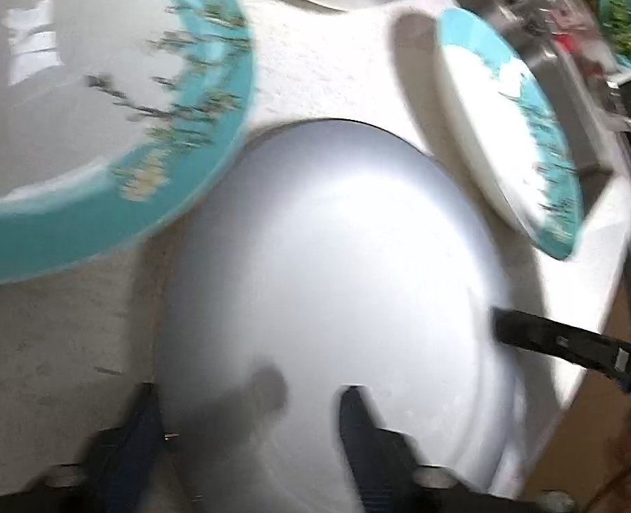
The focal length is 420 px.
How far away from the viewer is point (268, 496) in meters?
0.125

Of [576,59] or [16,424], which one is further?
[576,59]

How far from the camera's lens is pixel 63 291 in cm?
10.8

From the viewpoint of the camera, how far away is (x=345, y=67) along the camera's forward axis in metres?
0.213

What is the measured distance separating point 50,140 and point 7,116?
0.061 ft

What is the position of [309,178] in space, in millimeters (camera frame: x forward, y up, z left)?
(166, 31, 2)

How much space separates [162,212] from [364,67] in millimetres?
157

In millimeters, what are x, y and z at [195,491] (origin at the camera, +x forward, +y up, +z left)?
(114, -74, 36)

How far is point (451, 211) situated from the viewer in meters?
0.222

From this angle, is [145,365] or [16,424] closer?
[16,424]

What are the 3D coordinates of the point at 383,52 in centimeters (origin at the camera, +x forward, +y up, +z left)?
(24.1, 12.8, -4.6)

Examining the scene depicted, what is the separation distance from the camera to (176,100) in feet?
0.480

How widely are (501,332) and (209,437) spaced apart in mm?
189

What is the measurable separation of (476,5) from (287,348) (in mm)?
787

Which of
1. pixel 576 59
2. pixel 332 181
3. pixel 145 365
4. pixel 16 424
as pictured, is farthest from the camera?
pixel 576 59

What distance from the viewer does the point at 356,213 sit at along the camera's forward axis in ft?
0.582

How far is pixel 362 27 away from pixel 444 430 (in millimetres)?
238

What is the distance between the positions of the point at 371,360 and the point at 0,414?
13.7cm

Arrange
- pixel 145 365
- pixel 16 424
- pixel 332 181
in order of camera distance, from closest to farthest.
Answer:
pixel 16 424
pixel 145 365
pixel 332 181

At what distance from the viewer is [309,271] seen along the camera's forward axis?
0.511 ft

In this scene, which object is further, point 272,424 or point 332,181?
point 332,181

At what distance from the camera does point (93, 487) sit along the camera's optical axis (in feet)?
0.198

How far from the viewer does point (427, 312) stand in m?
0.196
